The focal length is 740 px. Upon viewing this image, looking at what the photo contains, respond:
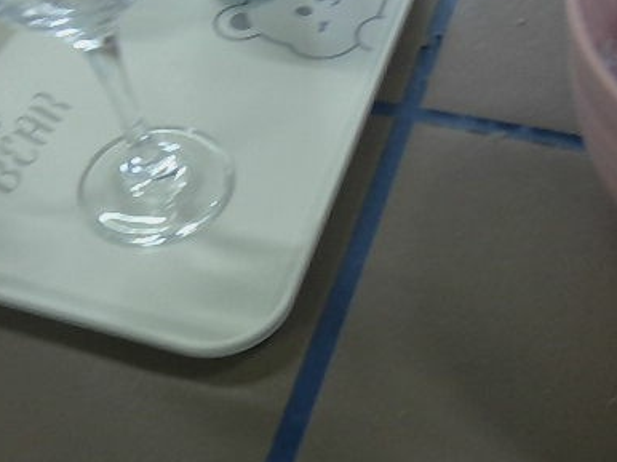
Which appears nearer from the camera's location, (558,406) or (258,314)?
(558,406)

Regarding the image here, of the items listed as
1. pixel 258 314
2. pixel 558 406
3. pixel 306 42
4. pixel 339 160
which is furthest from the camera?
pixel 306 42

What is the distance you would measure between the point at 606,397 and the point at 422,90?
0.562 feet

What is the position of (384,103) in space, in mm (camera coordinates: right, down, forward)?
(37, -62, 365)

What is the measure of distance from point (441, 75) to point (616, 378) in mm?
171

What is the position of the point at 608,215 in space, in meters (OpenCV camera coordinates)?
(0.126, -0.007, 0.312)

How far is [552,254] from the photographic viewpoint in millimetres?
304

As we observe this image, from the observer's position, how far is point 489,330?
28.7cm

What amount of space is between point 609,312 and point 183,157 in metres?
0.198

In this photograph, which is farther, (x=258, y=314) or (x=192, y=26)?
(x=192, y=26)

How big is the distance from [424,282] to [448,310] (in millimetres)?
16

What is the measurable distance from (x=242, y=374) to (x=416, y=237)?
0.308ft

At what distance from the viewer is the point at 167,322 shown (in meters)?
0.300

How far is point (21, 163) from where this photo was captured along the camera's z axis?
36.2 cm

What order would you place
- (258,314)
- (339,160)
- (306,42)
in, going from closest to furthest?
(258,314) → (339,160) → (306,42)

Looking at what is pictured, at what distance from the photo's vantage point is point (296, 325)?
0.972 feet

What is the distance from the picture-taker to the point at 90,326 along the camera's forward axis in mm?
304

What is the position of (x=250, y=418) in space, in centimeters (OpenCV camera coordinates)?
(-2.2, 7.0, 27.4)

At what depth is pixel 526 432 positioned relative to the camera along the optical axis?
10.31 inches

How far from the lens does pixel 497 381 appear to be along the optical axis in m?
0.274

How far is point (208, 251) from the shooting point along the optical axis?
321 millimetres

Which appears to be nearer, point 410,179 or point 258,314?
point 258,314

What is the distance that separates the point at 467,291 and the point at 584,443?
0.072 m
